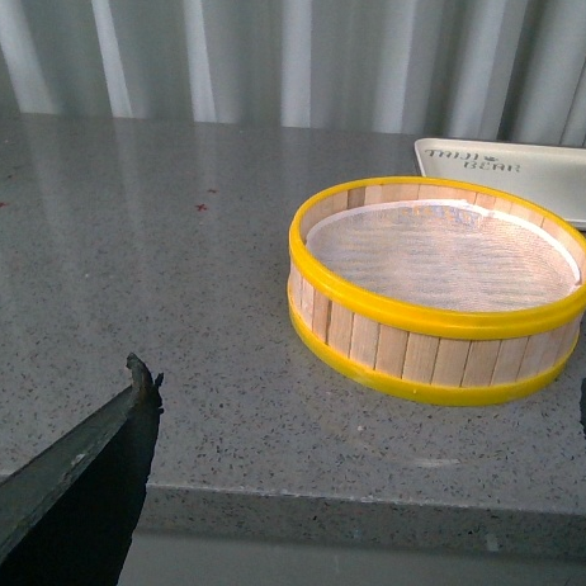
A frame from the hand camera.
the yellow-rimmed steamer basket near (412, 350) width ... 188 millimetres
